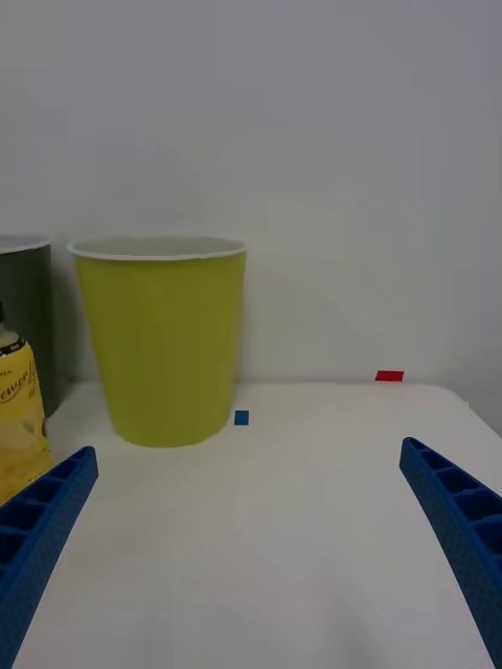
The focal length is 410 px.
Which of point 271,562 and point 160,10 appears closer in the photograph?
point 271,562

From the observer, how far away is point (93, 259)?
39.9 centimetres

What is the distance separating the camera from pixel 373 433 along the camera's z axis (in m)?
0.53

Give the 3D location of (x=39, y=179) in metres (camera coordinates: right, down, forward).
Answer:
(-0.280, -0.208, 0.540)

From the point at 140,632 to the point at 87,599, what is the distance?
0.05m

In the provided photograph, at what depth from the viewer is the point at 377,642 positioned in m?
0.28

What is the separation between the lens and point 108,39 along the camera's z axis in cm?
47.8

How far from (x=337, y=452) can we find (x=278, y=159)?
1.238 feet

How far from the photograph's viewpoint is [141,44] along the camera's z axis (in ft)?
1.57

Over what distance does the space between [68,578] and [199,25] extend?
58.1cm

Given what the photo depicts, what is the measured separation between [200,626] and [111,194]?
498mm

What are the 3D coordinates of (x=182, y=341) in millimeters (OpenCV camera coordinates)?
(-71, 6, 435)

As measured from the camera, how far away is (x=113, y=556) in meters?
0.34

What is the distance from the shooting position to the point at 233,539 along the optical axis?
0.36 metres

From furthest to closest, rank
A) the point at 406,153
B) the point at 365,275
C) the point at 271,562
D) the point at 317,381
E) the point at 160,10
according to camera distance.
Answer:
the point at 317,381, the point at 365,275, the point at 406,153, the point at 160,10, the point at 271,562

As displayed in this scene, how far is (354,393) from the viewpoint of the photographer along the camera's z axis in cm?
62.9

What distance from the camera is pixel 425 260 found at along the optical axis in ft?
1.93

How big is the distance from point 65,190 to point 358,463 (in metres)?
0.51

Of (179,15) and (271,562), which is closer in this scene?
(271,562)

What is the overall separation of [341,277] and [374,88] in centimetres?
24.2

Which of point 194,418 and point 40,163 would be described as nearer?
point 194,418

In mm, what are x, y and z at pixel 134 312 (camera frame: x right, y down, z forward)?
(-116, -24, 412)

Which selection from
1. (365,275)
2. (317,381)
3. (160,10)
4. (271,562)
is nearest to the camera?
(271,562)
